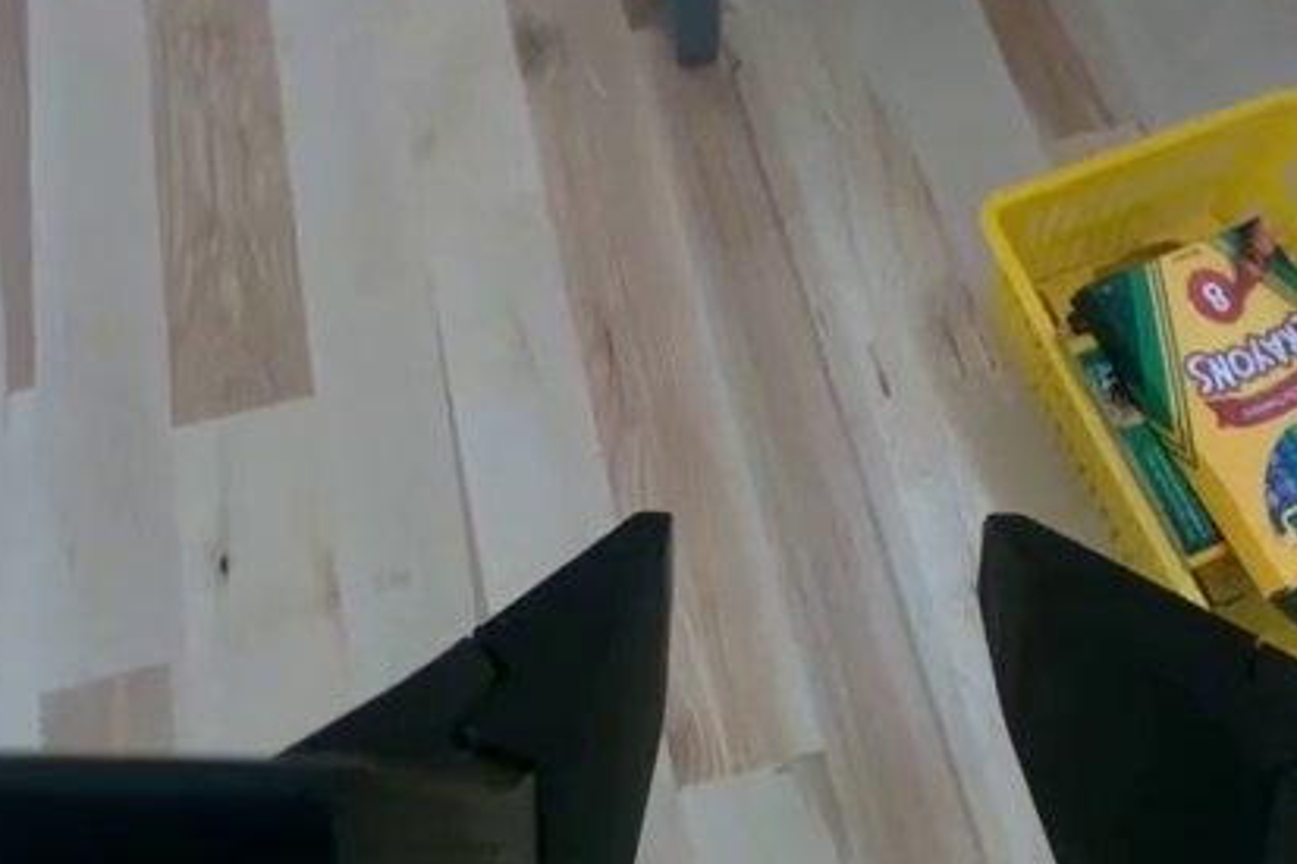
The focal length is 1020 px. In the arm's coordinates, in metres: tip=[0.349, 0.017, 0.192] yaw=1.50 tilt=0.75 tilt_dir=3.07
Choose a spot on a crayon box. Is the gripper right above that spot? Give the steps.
Crayon box: pixel (1286, 422)
Spot straight below the gripper: (772, 711)
Offset right in the picture ~ 0.144 m
Offset up in the picture ~ 0.073 m
Picture right, in the arm's axes = (cos(yaw), sin(yaw)) = (cos(1.50), sin(1.50)) = (0.071, 0.997)
Picture up, in the arm's axes = (-sin(yaw), cos(yaw)) = (-0.997, 0.071)
Move = offset right * picture right + offset up * picture up = 0.144 * (0.071, 0.997) + 0.073 * (-0.997, 0.071) = (-0.063, 0.149) m
New position = tip + move = (0.349, 0.017) + (-0.063, 0.149) = (0.286, 0.166) m
Distance to move = sqrt((-0.063)**2 + 0.149**2) = 0.162 m
Lined up (within 0.02 m)? 0.162 >= 0.02, so no
